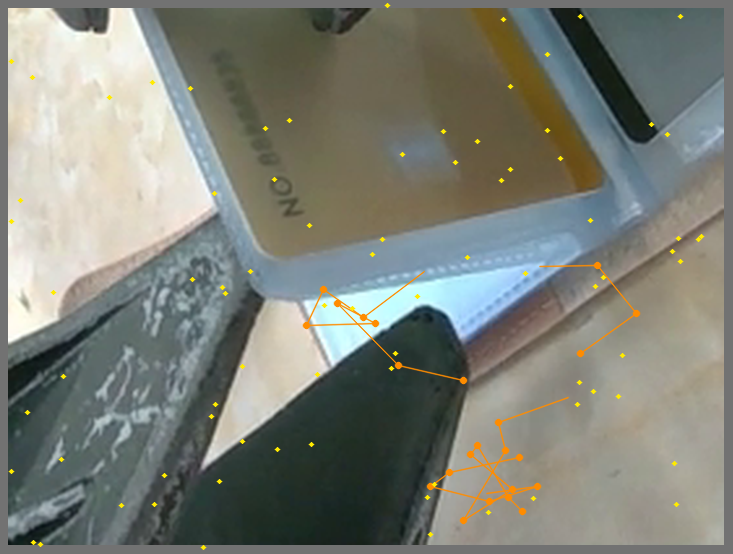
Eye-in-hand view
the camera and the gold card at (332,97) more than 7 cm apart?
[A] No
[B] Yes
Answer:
B
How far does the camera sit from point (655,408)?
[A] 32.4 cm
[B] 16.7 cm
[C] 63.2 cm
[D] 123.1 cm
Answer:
B
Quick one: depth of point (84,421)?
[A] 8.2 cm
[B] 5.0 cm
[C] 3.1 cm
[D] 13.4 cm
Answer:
D
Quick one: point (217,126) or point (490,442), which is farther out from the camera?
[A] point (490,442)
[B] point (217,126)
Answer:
A
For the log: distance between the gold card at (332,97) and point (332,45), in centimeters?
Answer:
0.8 cm
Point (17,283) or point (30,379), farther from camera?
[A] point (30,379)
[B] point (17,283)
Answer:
B
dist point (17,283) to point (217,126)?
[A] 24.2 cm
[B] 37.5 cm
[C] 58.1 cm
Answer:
A
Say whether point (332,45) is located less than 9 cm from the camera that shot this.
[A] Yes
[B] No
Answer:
B
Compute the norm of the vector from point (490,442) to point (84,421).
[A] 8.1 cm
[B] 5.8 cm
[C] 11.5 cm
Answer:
A
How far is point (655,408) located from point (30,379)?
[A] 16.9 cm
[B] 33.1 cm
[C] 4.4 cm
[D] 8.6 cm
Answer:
D
